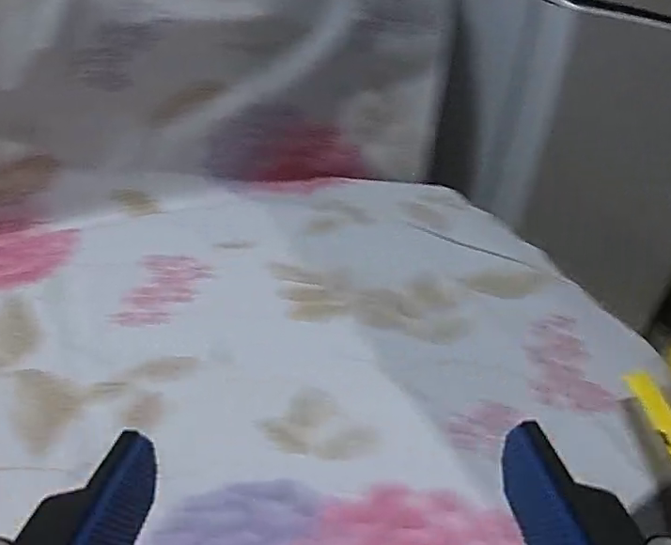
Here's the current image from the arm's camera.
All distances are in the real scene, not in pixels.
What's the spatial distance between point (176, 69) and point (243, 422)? about 25.0 centimetres
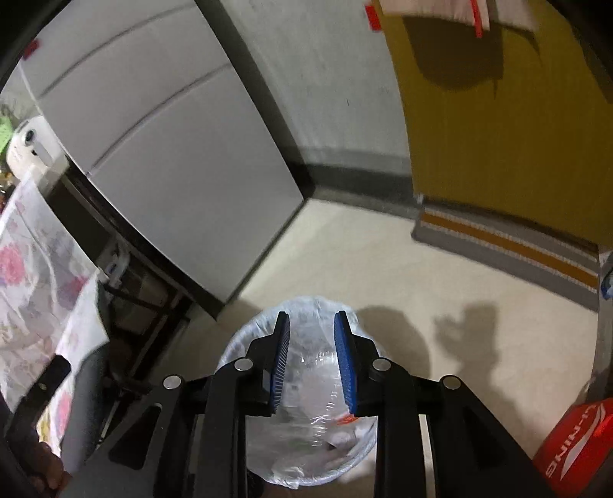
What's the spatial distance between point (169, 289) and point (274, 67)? about 83.1 centimetres
